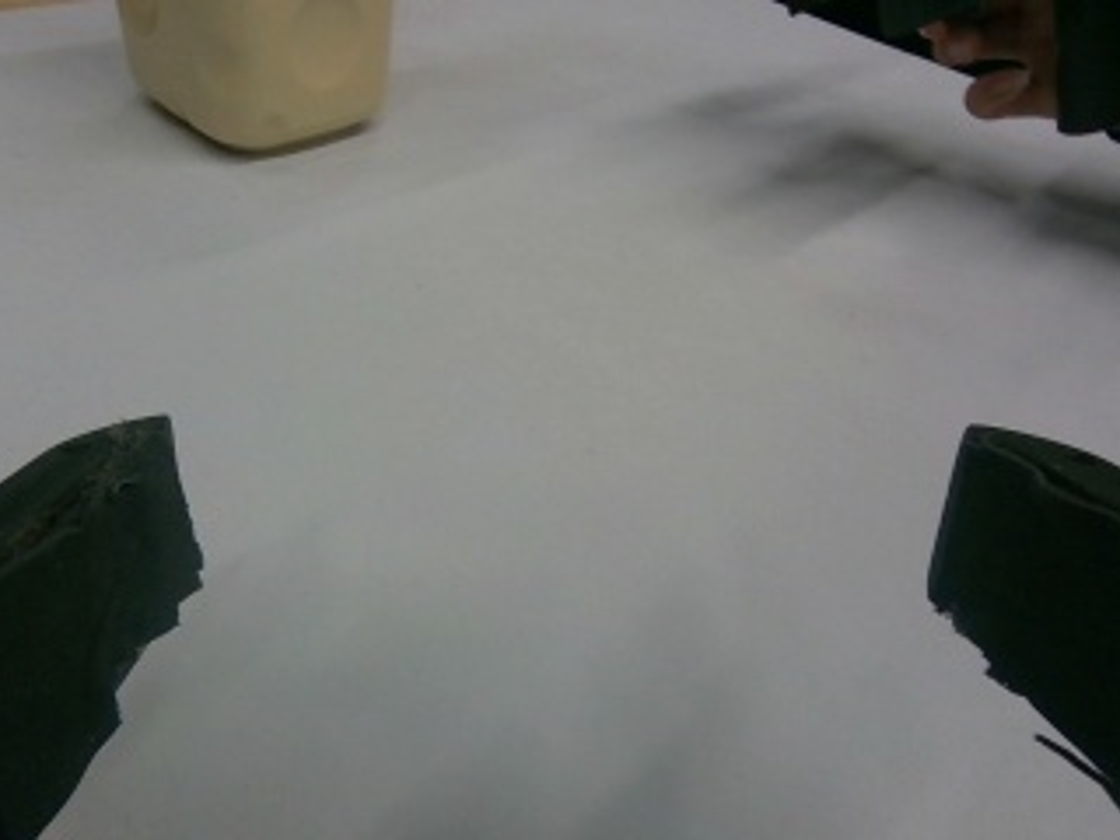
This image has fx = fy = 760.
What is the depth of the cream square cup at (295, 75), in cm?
28.7
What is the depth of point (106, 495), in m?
0.070
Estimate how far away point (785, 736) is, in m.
0.155
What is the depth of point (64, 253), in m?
0.230
